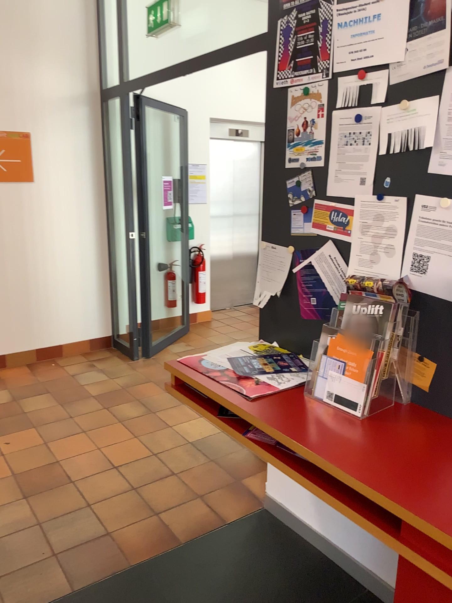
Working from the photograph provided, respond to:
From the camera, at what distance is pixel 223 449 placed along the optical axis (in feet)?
10.1

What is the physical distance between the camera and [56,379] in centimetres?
412

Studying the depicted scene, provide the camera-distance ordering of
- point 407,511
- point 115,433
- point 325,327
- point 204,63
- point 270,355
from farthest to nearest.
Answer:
point 115,433 → point 204,63 → point 270,355 → point 325,327 → point 407,511

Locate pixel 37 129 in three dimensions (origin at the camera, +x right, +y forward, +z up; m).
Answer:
(-1.57, 4.19, 1.38)

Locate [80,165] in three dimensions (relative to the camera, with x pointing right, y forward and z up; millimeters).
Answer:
(-1294, 4469, 1159)

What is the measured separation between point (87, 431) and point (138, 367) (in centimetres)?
120

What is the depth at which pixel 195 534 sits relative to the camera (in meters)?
2.32

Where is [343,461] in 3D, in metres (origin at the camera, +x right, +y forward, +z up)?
(0.31, 1.33, -0.44)

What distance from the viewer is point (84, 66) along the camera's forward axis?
433 centimetres

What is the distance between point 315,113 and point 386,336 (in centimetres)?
87

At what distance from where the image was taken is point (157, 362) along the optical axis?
4555 millimetres

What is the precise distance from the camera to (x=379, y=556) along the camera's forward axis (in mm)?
2025

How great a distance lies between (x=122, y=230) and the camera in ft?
15.4

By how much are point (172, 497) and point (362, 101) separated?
2.06 meters

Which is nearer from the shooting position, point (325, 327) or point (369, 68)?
point (369, 68)

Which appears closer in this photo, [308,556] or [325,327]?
[325,327]

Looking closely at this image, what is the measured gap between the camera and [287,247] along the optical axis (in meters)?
2.11

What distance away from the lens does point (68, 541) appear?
2277 millimetres

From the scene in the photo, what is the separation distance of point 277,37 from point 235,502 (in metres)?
2.16

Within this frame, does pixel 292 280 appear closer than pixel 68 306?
Yes

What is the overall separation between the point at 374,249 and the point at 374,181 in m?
0.23

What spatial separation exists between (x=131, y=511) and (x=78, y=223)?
284 centimetres

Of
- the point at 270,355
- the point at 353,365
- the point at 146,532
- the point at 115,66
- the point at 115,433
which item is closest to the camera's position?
the point at 353,365
